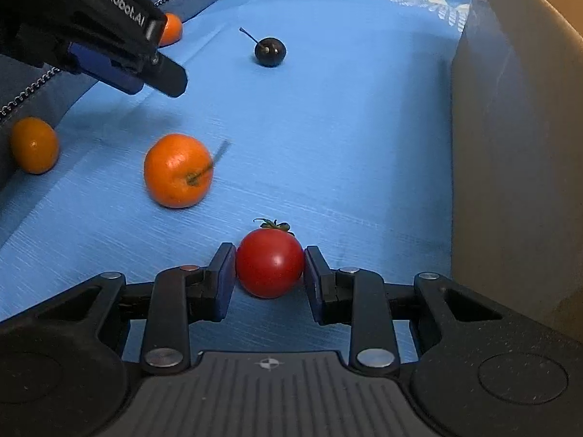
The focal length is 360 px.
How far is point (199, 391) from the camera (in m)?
0.048
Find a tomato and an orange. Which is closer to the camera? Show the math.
Tomato: at (269, 257), depth: about 13.5 cm
Orange: at (178, 164), depth: about 18.7 cm
Comparison: 13.5 < 18.7
Closer: tomato
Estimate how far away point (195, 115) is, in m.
0.264
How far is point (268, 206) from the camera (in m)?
0.205
